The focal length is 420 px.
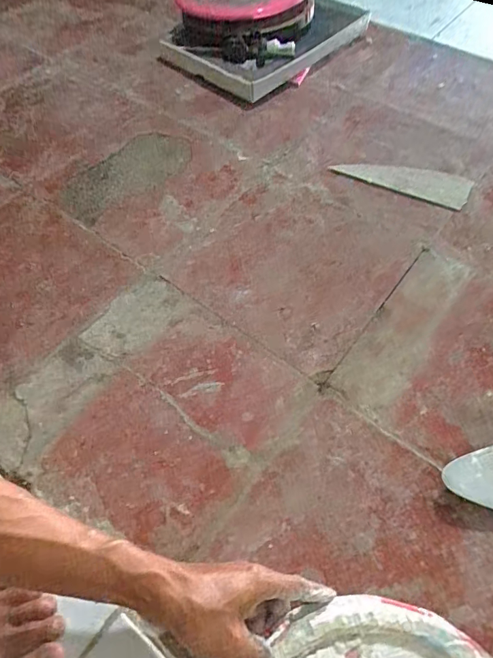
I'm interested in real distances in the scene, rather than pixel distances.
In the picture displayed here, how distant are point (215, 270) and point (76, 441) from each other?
0.296 m

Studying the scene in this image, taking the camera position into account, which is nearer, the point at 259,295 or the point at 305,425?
the point at 305,425

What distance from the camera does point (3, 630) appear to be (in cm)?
37.9

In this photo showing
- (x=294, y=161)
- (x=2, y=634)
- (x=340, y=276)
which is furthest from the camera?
(x=294, y=161)

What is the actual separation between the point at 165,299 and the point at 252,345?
0.471 ft

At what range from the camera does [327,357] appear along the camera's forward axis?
552mm

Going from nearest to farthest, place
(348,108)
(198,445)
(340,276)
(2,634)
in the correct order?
(2,634)
(198,445)
(340,276)
(348,108)

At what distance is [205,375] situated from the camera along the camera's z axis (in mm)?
540

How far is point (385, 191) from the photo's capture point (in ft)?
2.396

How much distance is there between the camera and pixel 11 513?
1.016 ft

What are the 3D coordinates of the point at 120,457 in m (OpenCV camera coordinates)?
(-0.146, 0.149, 0.488)

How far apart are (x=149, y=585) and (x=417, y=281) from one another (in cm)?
51.2

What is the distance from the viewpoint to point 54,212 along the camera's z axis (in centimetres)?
71.4

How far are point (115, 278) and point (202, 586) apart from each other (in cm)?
42.8

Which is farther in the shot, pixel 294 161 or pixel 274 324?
pixel 294 161

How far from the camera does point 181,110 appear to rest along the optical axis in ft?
2.941

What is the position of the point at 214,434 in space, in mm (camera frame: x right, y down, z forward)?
(-39, 126, 501)

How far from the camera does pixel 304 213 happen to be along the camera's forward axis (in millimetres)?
690

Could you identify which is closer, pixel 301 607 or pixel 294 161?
pixel 301 607

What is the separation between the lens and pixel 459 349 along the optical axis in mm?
559

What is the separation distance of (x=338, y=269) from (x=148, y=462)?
0.385 meters

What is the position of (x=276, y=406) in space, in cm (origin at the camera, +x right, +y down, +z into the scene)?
(3.7, 9.6, 52.1)

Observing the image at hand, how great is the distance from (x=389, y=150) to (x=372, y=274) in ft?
0.941
